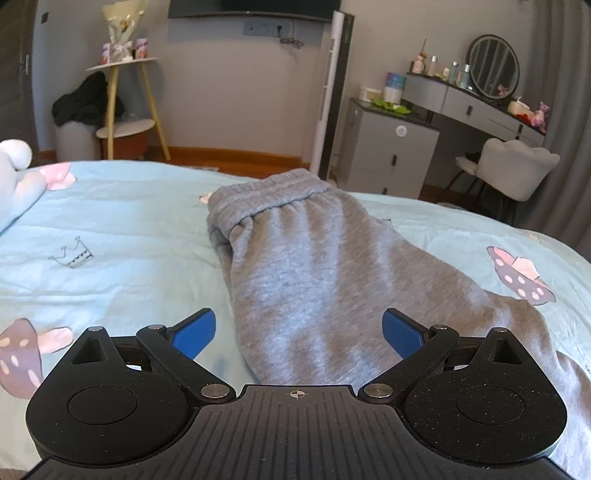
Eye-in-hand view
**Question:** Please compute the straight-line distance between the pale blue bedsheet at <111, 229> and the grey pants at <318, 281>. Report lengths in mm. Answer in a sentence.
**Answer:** The vector from the pale blue bedsheet at <111, 229> to the grey pants at <318, 281> has a length of 253 mm.

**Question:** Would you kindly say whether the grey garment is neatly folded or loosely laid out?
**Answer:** It is loosely laid out, with its top end bunched up.

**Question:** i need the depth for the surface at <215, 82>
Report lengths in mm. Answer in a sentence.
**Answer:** The surface at <215, 82> lies at roughly 1350 mm from the camera.

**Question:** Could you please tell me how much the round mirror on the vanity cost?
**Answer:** The photo can't show its price.

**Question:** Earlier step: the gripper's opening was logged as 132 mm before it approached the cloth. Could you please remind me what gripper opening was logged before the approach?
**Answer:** The logged gripper opening was 132 mm.

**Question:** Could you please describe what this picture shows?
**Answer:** A black gripper with blue pads is over a bed with a pale blue sheet and a grey garment on it, with a vanity, chair, cabinet and small side table in the background.

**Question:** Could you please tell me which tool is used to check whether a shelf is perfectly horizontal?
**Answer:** A spirit level.

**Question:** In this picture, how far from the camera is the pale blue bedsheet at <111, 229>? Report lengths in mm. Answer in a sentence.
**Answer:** The camera sees the pale blue bedsheet at <111, 229> at a depth of 282 mm.

